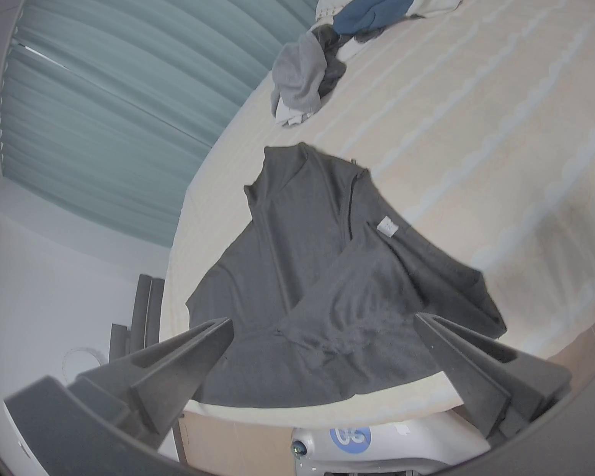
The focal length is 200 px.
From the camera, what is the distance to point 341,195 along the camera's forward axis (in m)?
0.252

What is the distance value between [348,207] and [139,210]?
2476 mm

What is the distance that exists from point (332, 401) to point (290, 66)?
582 millimetres

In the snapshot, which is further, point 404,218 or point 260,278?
point 260,278

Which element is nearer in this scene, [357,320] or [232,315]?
[357,320]

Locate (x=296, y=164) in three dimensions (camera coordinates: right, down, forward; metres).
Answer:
(-0.004, -0.131, 0.341)

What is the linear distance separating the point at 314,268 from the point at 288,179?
180 mm

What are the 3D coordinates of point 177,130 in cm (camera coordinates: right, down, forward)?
(-101.8, -85.8, 138.3)

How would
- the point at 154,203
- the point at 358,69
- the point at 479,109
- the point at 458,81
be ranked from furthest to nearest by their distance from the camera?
the point at 154,203 > the point at 358,69 > the point at 458,81 > the point at 479,109

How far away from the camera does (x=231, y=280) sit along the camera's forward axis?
1.338 ft

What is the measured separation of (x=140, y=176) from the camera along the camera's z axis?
161.1 centimetres

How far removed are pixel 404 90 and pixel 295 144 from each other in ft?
0.705

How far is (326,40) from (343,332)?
1.870ft

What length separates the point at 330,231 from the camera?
0.824ft

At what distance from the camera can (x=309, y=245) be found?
26.9 centimetres

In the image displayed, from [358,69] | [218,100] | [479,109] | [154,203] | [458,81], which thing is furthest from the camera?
[154,203]

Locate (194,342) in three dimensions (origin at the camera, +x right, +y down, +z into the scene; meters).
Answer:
(-0.041, 0.041, 0.070)

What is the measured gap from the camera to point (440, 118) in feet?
0.556

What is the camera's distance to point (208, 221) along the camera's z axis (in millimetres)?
693

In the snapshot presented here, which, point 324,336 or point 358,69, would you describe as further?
point 358,69

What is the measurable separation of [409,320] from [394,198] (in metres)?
0.125

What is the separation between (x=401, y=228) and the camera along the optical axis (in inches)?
7.12

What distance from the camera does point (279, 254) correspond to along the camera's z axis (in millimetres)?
298
